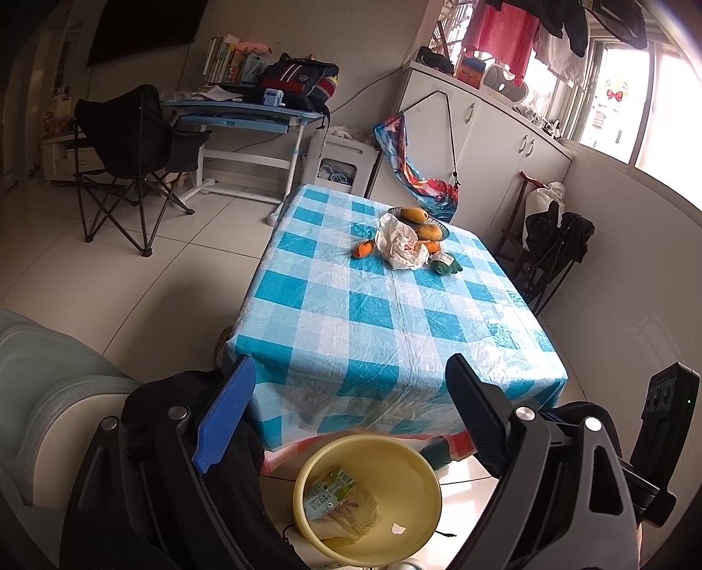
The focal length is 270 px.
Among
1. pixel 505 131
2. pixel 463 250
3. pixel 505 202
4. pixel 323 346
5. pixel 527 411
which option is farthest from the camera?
pixel 505 202

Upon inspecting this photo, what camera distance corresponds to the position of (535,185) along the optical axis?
1273mm

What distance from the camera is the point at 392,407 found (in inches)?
11.74

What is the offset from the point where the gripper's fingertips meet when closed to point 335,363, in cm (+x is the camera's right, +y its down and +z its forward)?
(-1.2, 4.1, 12.3)

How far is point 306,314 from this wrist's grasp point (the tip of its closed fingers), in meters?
0.17

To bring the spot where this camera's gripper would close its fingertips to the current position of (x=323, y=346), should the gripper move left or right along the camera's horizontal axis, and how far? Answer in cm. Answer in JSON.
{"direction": "left", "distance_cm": 2.5}

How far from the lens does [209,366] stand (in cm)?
64.3

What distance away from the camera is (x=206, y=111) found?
0.96 m

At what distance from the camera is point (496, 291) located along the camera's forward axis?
470 mm

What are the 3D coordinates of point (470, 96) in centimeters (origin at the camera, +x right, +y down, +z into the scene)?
(63.6, -98.6, 105.4)

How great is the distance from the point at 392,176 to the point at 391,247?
1089 mm

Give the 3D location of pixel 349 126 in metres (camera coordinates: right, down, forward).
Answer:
(0.003, -0.931, 1.389)

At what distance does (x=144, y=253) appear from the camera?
0.86 m

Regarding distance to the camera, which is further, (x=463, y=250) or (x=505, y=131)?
(x=505, y=131)

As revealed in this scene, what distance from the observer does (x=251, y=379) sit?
0.351 ft

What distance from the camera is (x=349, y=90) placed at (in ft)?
4.15

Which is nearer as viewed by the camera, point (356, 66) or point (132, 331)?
point (132, 331)

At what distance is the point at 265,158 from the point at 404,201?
0.81 metres

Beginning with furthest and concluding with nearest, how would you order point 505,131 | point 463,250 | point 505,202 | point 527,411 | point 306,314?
point 505,202 > point 505,131 > point 463,250 > point 306,314 > point 527,411

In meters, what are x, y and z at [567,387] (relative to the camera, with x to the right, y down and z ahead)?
(1.097, 0.516, 0.950)

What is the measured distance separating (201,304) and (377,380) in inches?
29.22

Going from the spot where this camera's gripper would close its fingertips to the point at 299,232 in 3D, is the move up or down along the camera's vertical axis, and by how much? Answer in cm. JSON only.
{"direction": "up", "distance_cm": 12.1}

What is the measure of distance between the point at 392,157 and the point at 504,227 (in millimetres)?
868

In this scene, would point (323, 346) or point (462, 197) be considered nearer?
point (323, 346)

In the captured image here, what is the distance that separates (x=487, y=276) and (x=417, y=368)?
34.3 cm

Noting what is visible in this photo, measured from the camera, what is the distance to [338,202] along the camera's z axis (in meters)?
0.59

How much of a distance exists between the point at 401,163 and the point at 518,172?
0.75 meters
